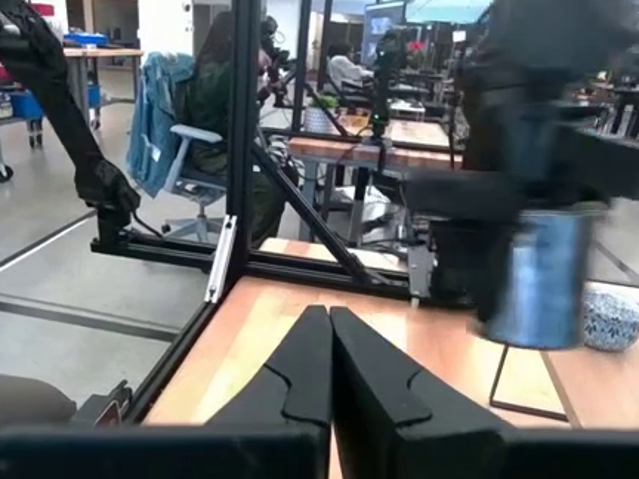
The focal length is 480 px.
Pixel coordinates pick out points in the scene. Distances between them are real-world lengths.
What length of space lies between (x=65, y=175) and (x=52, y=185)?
0.986 ft

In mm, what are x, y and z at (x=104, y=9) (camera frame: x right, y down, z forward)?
(-2328, -2489, 5037)

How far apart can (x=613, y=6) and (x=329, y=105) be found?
6.743ft

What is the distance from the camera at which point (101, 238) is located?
0.860 metres

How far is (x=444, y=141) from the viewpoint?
227.6cm

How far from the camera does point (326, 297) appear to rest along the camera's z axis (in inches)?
31.16

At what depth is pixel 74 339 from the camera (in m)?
1.932

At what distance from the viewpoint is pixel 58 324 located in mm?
2011

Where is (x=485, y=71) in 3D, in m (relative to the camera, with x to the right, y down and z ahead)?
(0.110, -0.112, 0.329)

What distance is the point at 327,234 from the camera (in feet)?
2.590

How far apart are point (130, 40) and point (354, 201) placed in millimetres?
3492

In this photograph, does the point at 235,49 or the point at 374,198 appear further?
the point at 374,198

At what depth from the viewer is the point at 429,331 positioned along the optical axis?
2.377ft

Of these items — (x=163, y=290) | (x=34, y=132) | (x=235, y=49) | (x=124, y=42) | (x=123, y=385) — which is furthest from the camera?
(x=124, y=42)

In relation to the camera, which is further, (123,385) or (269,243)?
(269,243)

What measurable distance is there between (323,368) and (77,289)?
2.549m

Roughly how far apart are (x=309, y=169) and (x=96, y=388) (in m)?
1.220

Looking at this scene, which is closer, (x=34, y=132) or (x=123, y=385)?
(x=123, y=385)

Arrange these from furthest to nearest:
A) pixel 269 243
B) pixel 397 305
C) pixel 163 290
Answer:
pixel 163 290 → pixel 269 243 → pixel 397 305

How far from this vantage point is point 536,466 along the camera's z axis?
0.035 m

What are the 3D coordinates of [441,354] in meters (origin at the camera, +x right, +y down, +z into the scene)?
(0.167, 0.158, 0.675)

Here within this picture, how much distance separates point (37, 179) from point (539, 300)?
4354 millimetres

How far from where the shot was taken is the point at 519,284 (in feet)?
1.014
